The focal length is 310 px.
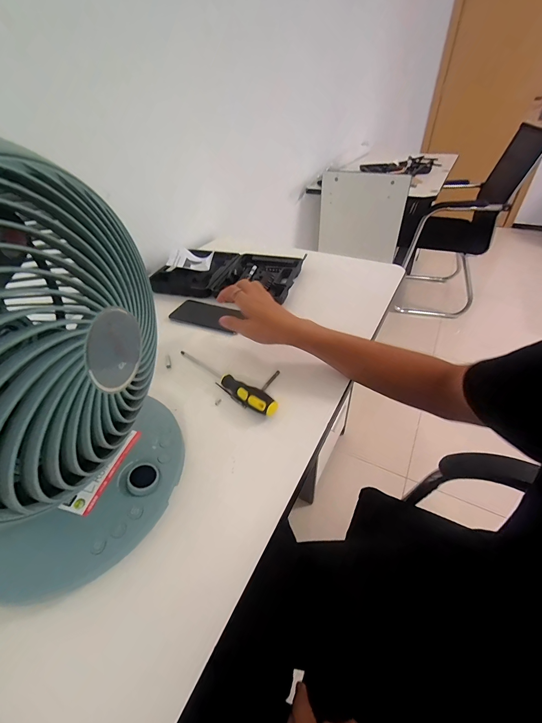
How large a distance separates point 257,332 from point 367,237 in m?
1.266

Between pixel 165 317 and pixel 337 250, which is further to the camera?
pixel 337 250

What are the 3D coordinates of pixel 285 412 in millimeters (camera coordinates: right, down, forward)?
(22, 77, 463)

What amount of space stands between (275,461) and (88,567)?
248mm

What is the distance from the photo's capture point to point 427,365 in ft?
1.465

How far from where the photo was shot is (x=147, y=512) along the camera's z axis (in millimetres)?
316

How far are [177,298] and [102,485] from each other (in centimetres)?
44.8

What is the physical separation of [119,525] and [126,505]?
0.70 inches

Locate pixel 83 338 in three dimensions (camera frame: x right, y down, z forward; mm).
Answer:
(-111, -14, 183)

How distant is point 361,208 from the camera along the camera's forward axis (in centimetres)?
136.7

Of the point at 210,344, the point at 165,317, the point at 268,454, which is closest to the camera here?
the point at 268,454

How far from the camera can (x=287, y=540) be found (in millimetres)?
478

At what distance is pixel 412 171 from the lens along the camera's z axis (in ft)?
4.939

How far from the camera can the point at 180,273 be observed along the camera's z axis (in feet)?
2.479

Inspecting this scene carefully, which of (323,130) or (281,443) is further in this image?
(323,130)

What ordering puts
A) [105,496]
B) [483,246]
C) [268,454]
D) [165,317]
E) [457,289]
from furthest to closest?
[457,289], [483,246], [165,317], [268,454], [105,496]

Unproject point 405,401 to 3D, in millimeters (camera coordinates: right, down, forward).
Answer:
(204, 61, 471)

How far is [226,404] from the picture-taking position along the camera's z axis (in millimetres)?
463

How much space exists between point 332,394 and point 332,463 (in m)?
0.765

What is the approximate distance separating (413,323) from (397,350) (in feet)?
4.932

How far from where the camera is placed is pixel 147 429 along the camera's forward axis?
1.252 feet

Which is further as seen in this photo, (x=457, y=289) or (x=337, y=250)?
(x=457, y=289)

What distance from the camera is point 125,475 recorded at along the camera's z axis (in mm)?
329
